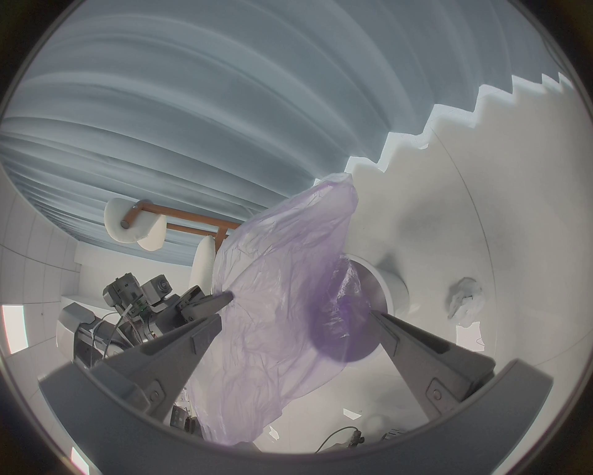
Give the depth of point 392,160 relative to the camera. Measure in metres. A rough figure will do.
Roughly 0.48m.
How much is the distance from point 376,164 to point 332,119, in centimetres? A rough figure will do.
Roughly 24cm.
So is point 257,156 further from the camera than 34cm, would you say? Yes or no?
Yes.
